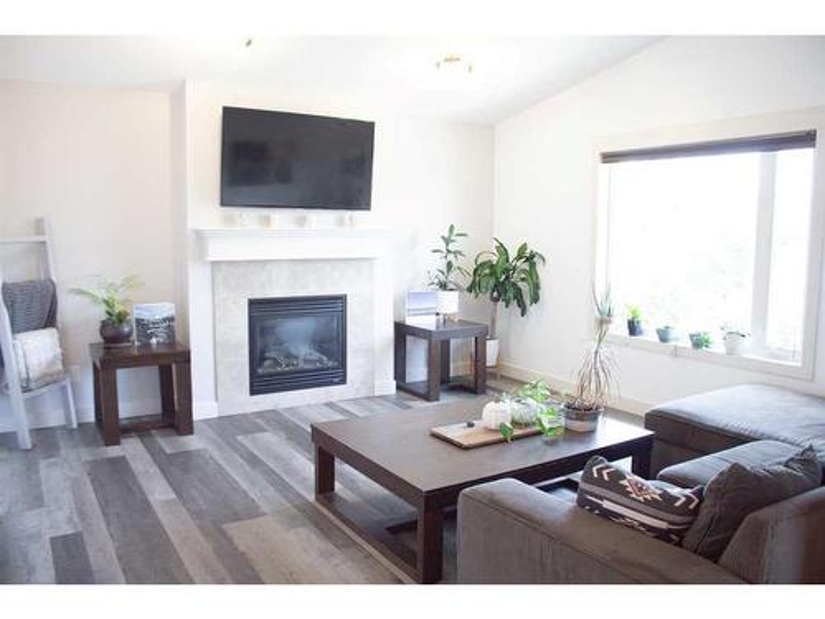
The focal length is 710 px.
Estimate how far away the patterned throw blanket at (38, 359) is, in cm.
437.1
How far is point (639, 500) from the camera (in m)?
1.984
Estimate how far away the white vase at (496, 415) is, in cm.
331.6
